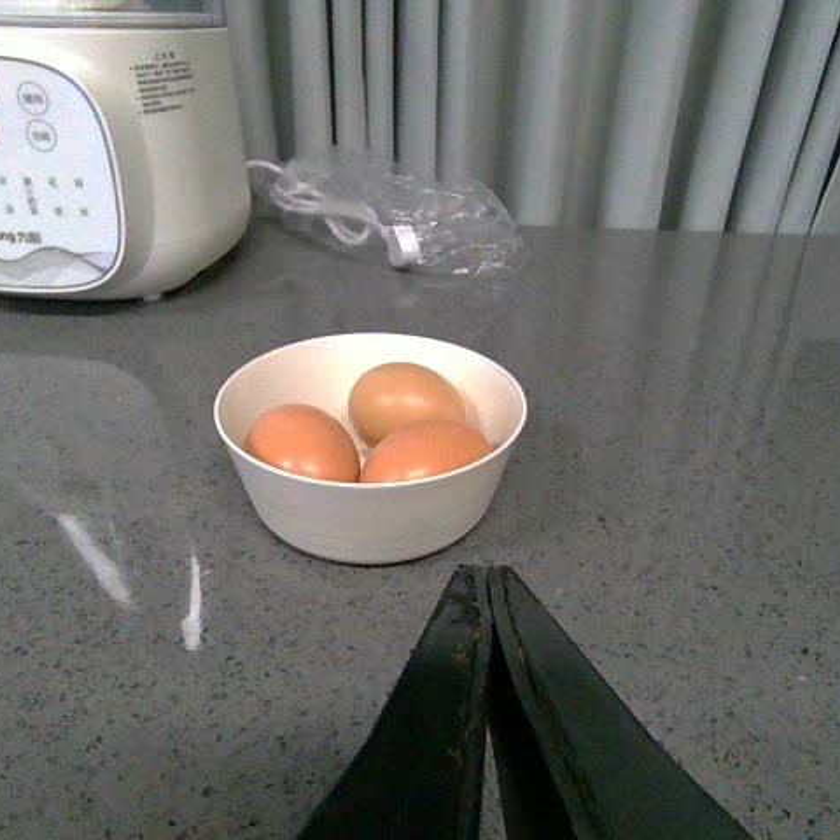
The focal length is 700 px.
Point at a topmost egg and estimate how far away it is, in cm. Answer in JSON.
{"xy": [396, 394], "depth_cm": 28.8}
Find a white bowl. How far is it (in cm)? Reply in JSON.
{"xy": [349, 524], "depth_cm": 23.3}
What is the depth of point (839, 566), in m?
0.259
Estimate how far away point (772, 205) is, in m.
0.662
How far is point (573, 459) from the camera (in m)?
0.320
